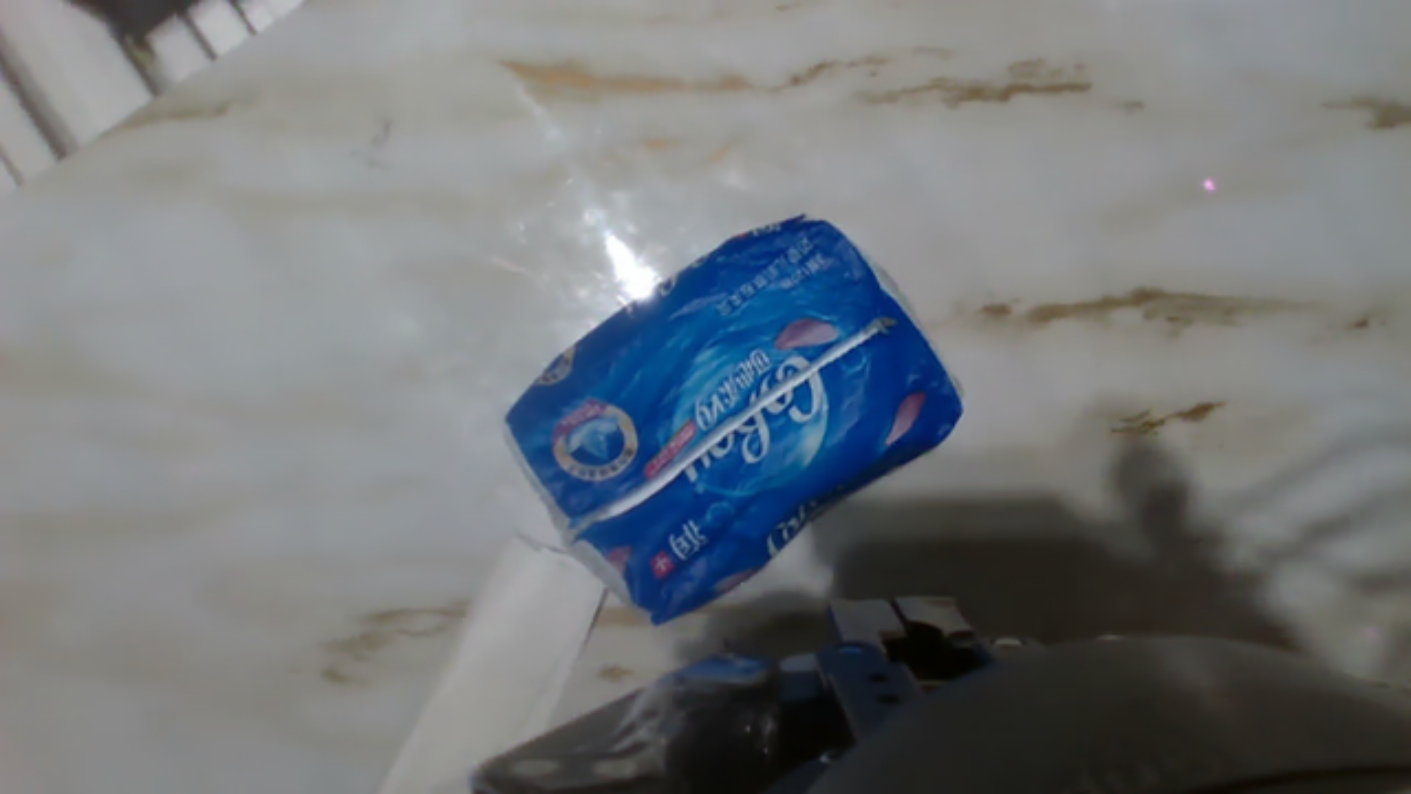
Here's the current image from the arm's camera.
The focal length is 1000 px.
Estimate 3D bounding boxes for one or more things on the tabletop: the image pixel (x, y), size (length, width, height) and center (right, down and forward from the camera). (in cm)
blue tissue pack: [695, 431], [14.1, 10.5, 4.8], [0.8, 0.6, 36.9] cm

